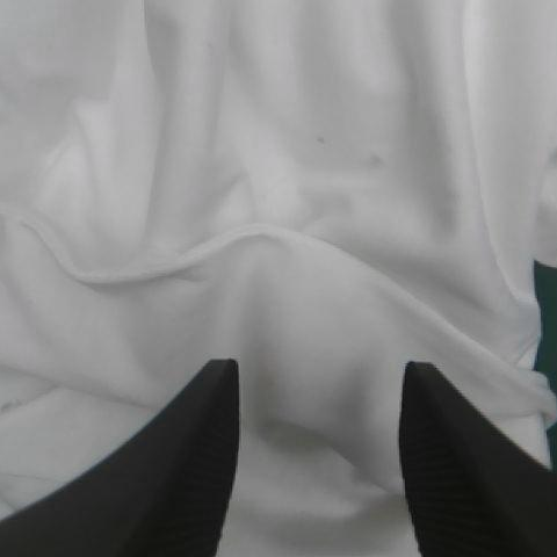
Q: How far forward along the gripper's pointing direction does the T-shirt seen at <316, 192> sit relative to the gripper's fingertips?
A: About 6.2 cm, forward only.
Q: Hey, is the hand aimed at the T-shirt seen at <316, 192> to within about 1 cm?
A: No.
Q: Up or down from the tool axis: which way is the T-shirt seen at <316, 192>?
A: The gripper should go up.
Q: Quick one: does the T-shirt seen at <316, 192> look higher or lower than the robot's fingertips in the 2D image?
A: In the 2D image, the T-shirt seen at <316, 192> appears higher than the robot's fingertips.
